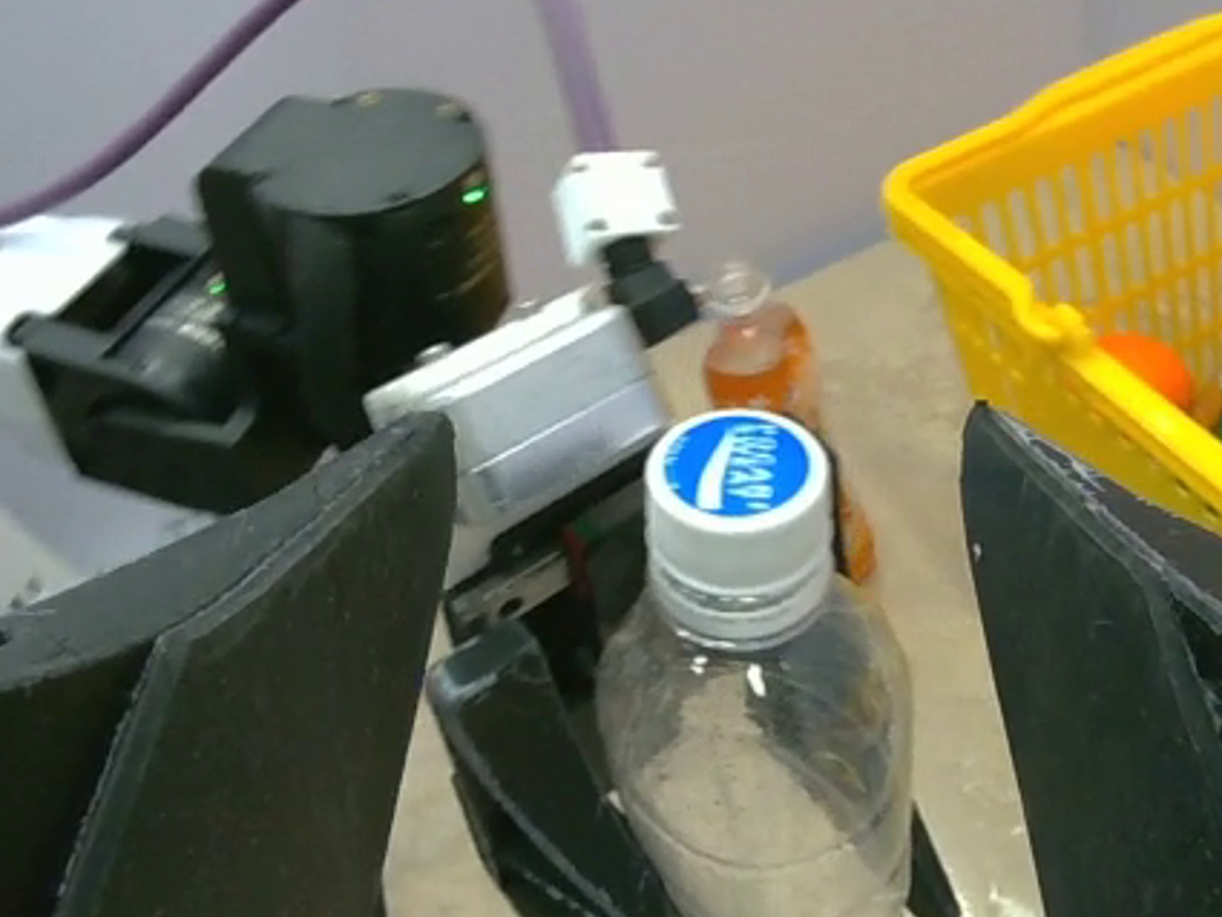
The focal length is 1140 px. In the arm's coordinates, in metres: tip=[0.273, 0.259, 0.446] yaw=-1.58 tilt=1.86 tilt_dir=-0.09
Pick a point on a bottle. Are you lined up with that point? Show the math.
Bottle: pixel (751, 688)
Where the gripper would land if lowered vertically: (814, 766)
Offset right in the image ~ -0.007 m
Offset up in the image ~ 0.005 m
Image right, in the arm's axes = (cos(yaw), sin(yaw)) = (cos(-1.58), sin(-1.58)) = (-0.009, -1.000)
Image up, in the arm's axes = (-sin(yaw), cos(yaw)) = (1.000, -0.009)
Move = offset right * image right + offset up * image up = -0.007 * (-0.009, -1.000) + 0.005 * (1.000, -0.009) = (0.005, 0.007) m
Goal = tip + move = (0.273, 0.259) + (0.005, 0.007) = (0.278, 0.266) m
Distance to move = sqrt(0.005**2 + 0.007**2) = 0.009 m
Lined up (within 0.02 m)? 0.009 < 0.02, so yes
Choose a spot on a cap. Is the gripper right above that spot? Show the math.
Cap: pixel (737, 481)
Where the gripper would land if lowered vertically: (814, 766)
Offset right in the image ~ -0.001 m
Offset up in the image ~ 0.019 m
Image right, in the arm's axes = (cos(yaw), sin(yaw)) = (cos(-1.58), sin(-1.58)) = (-0.009, -1.000)
Image up, in the arm's axes = (-sin(yaw), cos(yaw)) = (1.000, -0.009)
Move = offset right * image right + offset up * image up = -0.001 * (-0.009, -1.000) + 0.019 * (1.000, -0.009) = (0.019, 0.001) m
Goal = tip + move = (0.273, 0.259) + (0.019, 0.001) = (0.292, 0.260) m
Distance to move = sqrt(0.019**2 + 0.001**2) = 0.019 m
Lined up (within 0.02 m)? 0.019 < 0.02, so yes
